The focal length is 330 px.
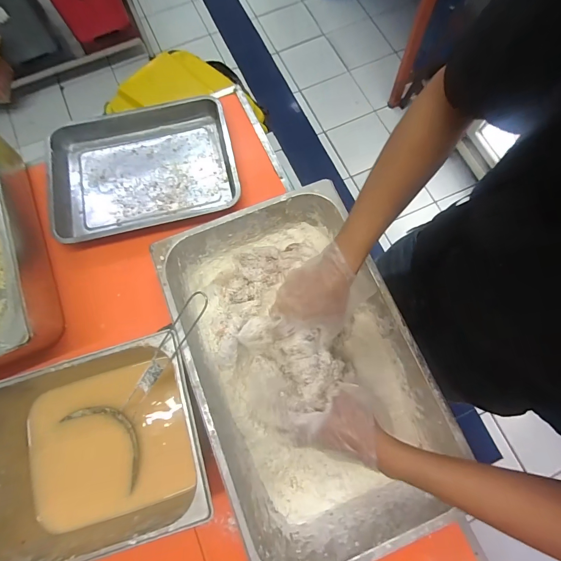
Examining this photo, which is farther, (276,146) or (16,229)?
(276,146)

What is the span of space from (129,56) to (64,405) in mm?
2181

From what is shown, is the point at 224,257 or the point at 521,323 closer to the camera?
the point at 521,323

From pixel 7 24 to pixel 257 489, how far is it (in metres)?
2.539

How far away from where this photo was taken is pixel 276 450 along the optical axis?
565mm

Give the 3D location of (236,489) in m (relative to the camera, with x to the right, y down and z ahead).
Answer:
(-0.061, 0.287, 0.447)

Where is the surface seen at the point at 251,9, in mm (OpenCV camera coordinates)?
(-183, -1732, 2090)

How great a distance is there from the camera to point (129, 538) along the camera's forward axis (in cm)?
43.2

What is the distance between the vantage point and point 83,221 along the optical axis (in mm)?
715

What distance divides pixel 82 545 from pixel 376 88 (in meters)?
2.159

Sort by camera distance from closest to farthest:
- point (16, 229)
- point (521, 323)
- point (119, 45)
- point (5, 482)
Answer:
point (521, 323) < point (5, 482) < point (16, 229) < point (119, 45)

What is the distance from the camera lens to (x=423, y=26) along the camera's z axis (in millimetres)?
1394

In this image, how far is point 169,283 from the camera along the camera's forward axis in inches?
20.81

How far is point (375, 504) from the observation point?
1.671 ft

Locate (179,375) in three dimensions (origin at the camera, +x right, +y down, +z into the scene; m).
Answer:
(-0.149, 0.139, 0.482)

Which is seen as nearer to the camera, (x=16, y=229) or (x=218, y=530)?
(x=218, y=530)

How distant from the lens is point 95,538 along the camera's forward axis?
0.468 meters

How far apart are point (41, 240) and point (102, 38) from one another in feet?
6.805

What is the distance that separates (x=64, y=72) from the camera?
6.466 ft

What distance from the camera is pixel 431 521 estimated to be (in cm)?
43.0

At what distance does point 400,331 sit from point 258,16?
7.856ft

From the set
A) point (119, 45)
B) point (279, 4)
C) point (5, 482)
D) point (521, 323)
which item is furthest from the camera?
point (279, 4)

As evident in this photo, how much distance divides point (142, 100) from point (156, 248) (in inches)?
36.93
